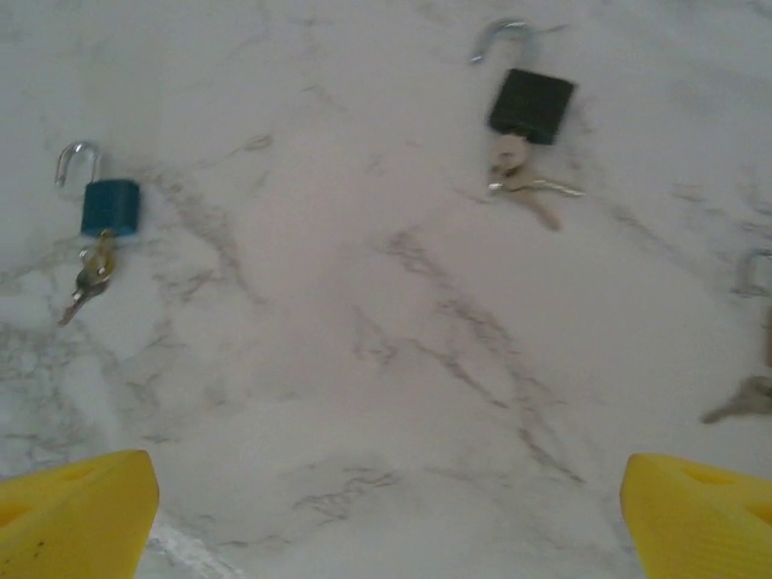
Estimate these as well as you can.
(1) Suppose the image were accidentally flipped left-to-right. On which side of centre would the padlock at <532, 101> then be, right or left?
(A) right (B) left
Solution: B
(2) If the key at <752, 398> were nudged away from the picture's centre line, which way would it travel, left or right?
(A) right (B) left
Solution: A
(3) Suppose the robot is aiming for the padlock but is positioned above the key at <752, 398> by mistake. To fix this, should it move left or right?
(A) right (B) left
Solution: B
